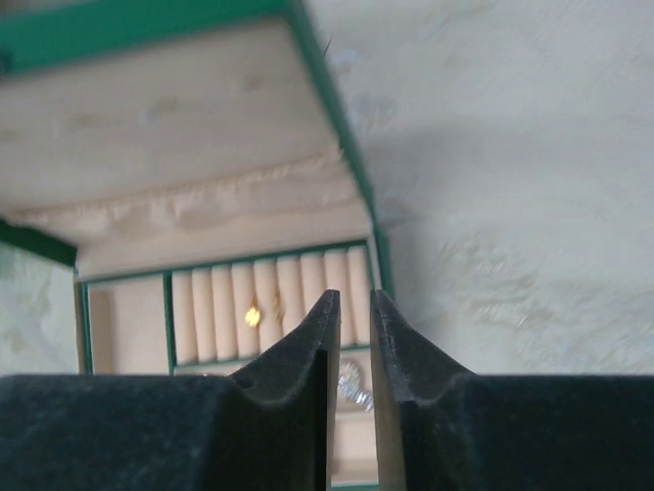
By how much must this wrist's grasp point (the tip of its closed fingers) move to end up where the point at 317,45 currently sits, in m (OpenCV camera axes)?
(-0.013, -0.091, 0.015)

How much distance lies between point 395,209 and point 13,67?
247mm

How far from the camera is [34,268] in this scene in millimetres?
415

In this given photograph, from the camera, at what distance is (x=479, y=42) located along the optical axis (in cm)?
33.9

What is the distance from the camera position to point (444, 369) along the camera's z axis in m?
0.08

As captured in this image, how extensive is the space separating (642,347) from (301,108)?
28.2 centimetres

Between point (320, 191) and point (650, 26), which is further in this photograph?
point (650, 26)

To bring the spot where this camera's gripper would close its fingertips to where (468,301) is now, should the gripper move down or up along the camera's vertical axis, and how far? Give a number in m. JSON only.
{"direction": "down", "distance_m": 0.024}

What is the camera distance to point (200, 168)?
0.813 feet

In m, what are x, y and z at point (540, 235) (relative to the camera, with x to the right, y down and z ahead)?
(0.157, -0.007, 0.316)

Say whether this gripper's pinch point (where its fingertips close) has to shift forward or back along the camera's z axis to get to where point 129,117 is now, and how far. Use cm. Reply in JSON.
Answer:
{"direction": "forward", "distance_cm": 5.5}

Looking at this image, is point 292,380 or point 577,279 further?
point 577,279

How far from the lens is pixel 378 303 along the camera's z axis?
126 mm

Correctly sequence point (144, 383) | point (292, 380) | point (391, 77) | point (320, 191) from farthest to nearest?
point (391, 77)
point (320, 191)
point (292, 380)
point (144, 383)

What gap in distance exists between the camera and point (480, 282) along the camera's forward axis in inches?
12.70

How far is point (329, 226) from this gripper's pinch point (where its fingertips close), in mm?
146

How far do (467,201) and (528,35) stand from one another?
136mm

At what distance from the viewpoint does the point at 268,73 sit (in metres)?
0.18

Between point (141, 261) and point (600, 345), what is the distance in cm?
33.1

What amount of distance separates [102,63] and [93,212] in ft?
0.45

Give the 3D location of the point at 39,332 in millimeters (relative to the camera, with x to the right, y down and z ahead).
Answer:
(-254, 78, 408)

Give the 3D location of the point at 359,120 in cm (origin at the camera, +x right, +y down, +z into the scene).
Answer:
(2.6, -10.0, 35.6)

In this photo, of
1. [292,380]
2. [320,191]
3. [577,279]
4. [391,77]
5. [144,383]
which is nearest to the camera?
[144,383]

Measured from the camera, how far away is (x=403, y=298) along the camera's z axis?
0.34m

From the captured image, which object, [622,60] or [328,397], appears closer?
[328,397]

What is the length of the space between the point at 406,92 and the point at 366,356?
20.6 centimetres

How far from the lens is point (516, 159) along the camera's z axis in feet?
1.06
